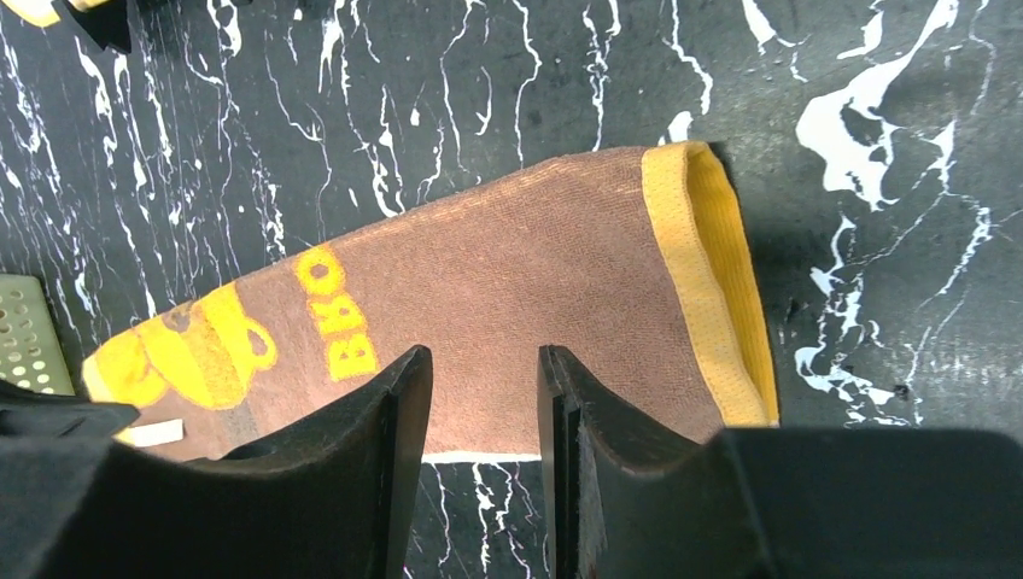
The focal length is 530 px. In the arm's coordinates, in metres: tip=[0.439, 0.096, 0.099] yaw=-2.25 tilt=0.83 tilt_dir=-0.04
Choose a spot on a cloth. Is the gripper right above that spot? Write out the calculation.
Cloth: at (584, 256)
Spot straight below the gripper: (587, 300)
Offset right in the picture ≈ -0.002 m
Offset up in the picture ≈ 0.018 m
Picture right, in the arm's axes = (cos(yaw), sin(yaw)) = (cos(-2.25), sin(-2.25)) = (-0.628, -0.778)
Picture up, in the arm's axes = (-sin(yaw), cos(yaw)) = (0.778, -0.628)
Move = offset right × picture right + offset up × picture up = -0.002 × (-0.628, -0.778) + 0.018 × (0.778, -0.628) = (0.015, -0.010) m
Target = tip + move = (0.439, 0.096) + (0.015, -0.010) = (0.454, 0.086) m
Distance to move = √(0.015² + (-0.010)²) = 0.018 m
Lined up (within 0.02 m)? 0.018 < 0.02, so yes
